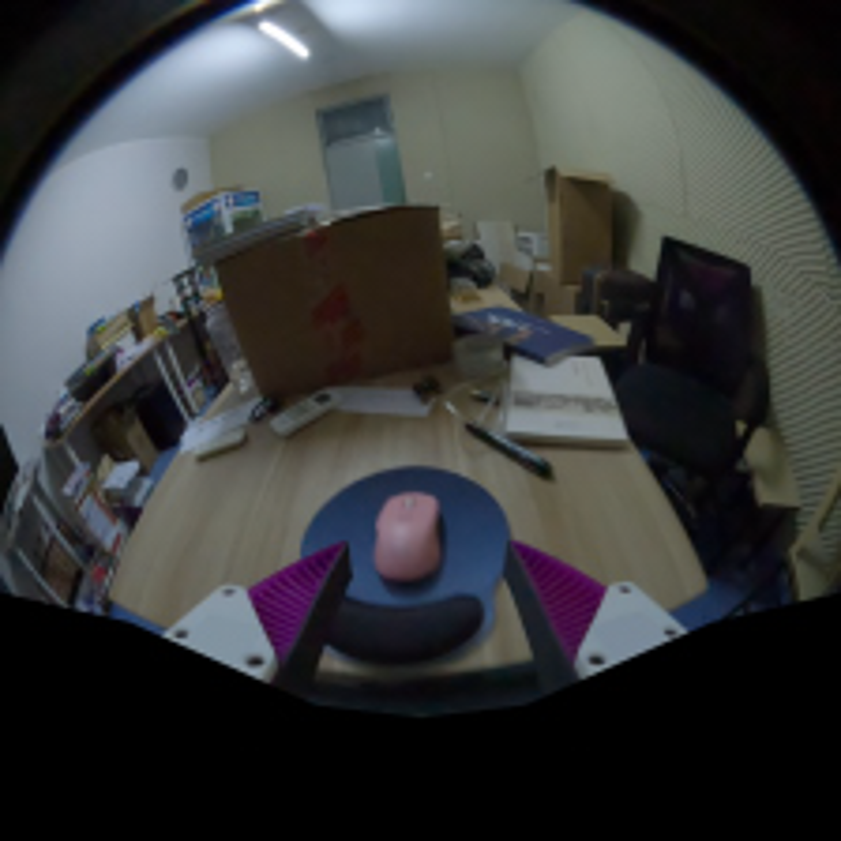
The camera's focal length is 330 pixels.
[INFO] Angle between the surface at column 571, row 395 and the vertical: 89°
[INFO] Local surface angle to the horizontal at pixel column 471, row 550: 0°
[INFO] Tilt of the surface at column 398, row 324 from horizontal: 89°
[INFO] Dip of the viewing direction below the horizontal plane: 36°
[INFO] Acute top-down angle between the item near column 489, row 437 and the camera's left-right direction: 51°
